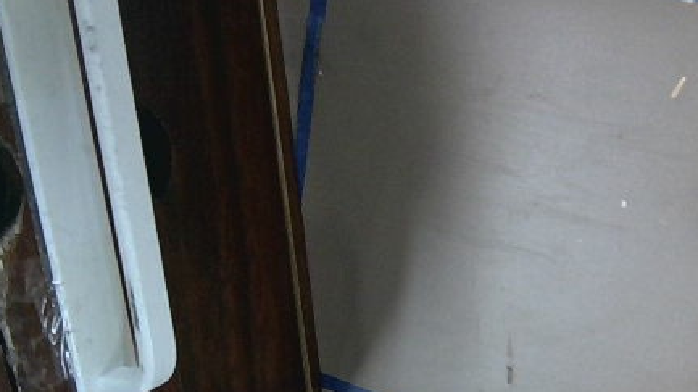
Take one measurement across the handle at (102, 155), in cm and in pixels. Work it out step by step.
Real span ≈ 3.8 cm
Edge pixels: (32, 170), (141, 148)
Span in pixels = √((141 − 32)² + (170 − 148)²) = 111 px
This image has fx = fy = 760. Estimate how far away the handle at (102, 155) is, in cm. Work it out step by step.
Depth = focal length × real span ÷ span in pixels = 760 × 3.8 ÷ 111 = 26.0 cm
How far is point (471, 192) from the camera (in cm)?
36.9
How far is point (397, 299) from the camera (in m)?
0.41
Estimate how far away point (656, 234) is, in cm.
33.5
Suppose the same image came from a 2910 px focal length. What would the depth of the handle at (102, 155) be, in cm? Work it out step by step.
Depth = focal length × real span ÷ span in pixels = 2910 × 3.8 ÷ 111 = 99.6 cm
